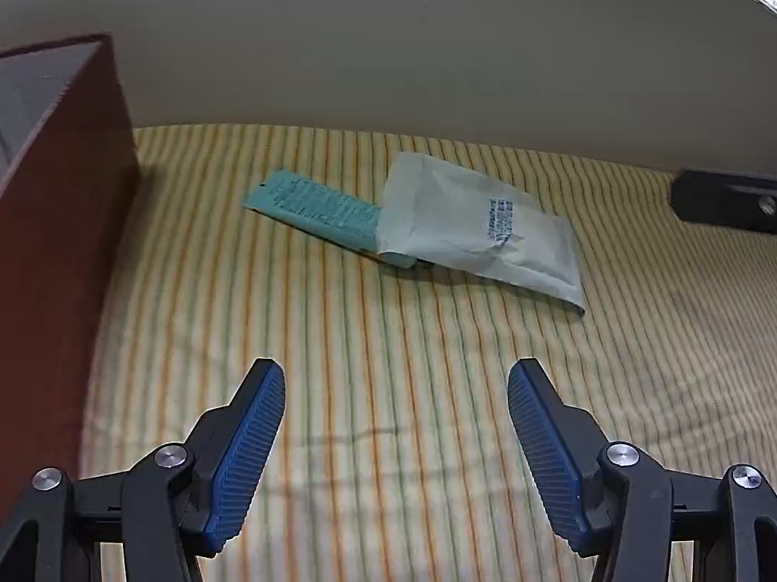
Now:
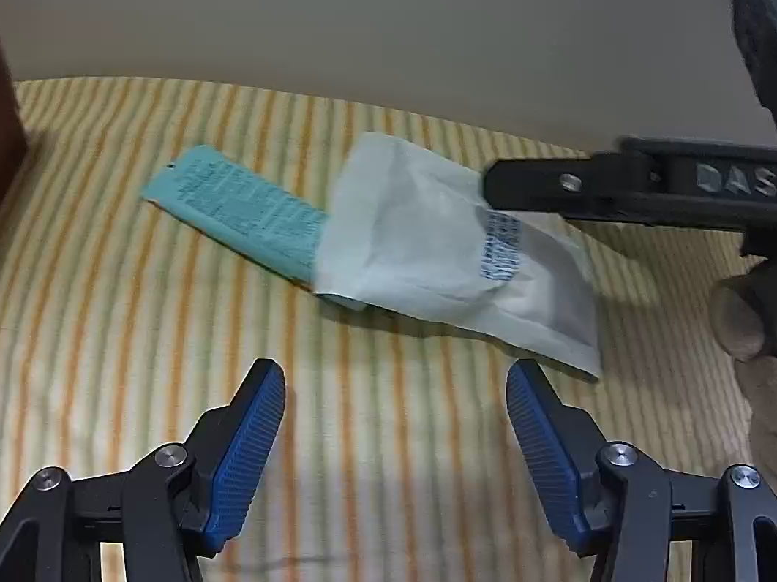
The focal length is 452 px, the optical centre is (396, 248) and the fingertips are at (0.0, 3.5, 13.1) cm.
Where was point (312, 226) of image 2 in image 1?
[371, 214]
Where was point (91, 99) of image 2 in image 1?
[190, 140]
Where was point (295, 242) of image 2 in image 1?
[361, 225]
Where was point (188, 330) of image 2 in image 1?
[290, 290]
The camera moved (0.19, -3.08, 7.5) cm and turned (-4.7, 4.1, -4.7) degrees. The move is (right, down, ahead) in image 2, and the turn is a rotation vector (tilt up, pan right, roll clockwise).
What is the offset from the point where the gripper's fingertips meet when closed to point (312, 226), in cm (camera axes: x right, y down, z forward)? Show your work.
Same point in image 1: (371, 214)
Lens distortion: small
Without the rotation = (371, 214) rotated by (4.7, -4.1, 4.7) degrees = (342, 173)
Disparity in y = 173 - 226 = -53 px
Pixels from centre = 173 - 248 = -75 px
Depth = (focal length * move down - pixels from centre * move ahead) / disparity = (452 * (-3.08) - (-75) * 7.5) / (-53) = (-1392.16 - (-562.5)) / (-53) = -829.66 / (-53) = 15.7 cm
Right of the camera = (x - centre x) * depth / focal length = (312 - 396) * 15.7 / 452 = -2.9 cm
Down from the camera = (y - centre y) * depth / focal length = (226 - 248) * 15.7 / 452 = -0.8 cm
From the fingertips = (right, down, depth) - fingertips = (-2.9, -0.8, 15.7) - (0.0, 3.5, 13.1) = (-2.9, -4.3, 2.6) cm
If I closed now, would that point be between the fingertips? no
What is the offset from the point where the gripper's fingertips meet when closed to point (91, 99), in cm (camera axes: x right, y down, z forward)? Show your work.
Same point in image 1: (190, 140)
Lens distortion: too large to triangulate
Depth by eye ≈ 17.4 cm
Right of the camera ≈ -14.8 cm
Down from the camera ≈ -7.3 cm
From the fingertips = (right, down, depth) - fingertips = (-14.8, -7.3, 17.4) - (0.0, 3.5, 13.1) = (-14.8, -10.8, 4.3) cm
If I closed now, would that point be between the fingertips? no
